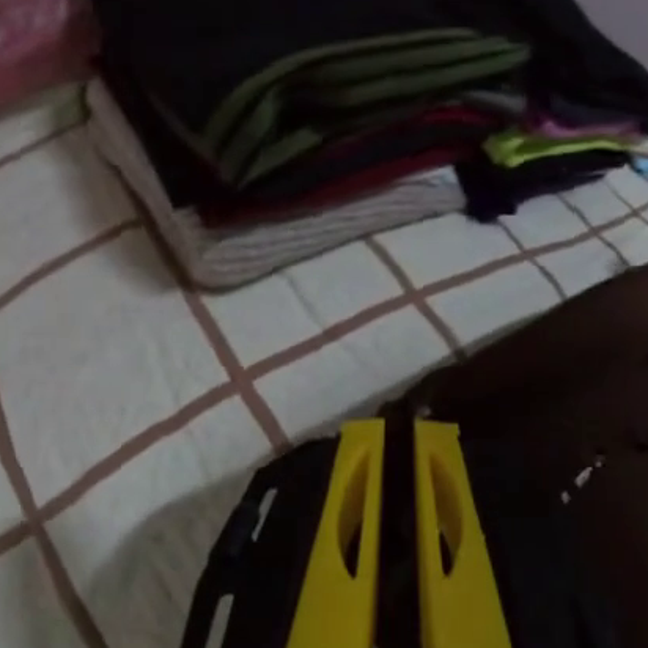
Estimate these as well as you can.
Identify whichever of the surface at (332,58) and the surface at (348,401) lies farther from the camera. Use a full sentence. Seen from the camera, of the surface at (332,58) and the surface at (348,401) the further one is the surface at (348,401).
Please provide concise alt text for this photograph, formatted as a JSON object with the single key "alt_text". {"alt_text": "Folded fabrics stacked on a pale cover with brown lines, with two yellow gripper fingers in the foreground."}
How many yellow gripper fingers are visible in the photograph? Two fingers
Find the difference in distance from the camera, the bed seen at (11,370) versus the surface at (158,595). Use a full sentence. Measured from the camera, the bed seen at (11,370) sits behind the surface at (158,595) by 8.4 centimeters.
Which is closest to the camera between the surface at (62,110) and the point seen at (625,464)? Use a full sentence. For the surface at (62,110) versus the point seen at (625,464), closer to the camera is the point seen at (625,464).
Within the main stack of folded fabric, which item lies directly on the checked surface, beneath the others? A folded, light greyish-beige textured fabric lies at the bottom of the stack.
